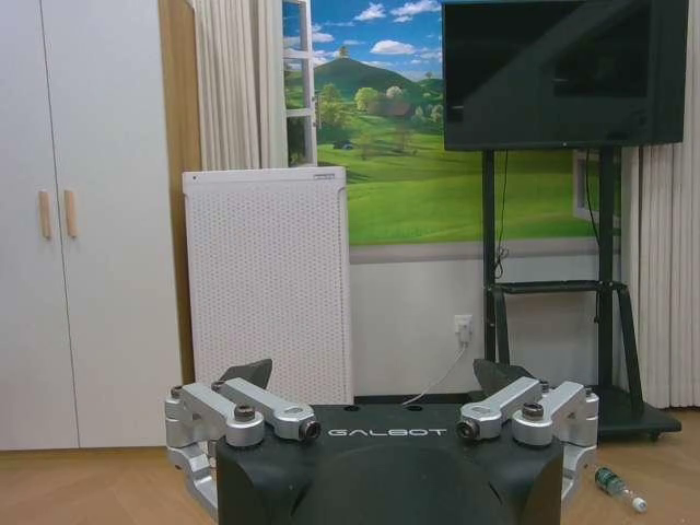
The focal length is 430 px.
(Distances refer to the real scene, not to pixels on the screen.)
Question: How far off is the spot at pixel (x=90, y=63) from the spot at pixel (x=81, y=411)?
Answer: approximately 124 cm

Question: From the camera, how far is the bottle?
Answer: approximately 131 cm

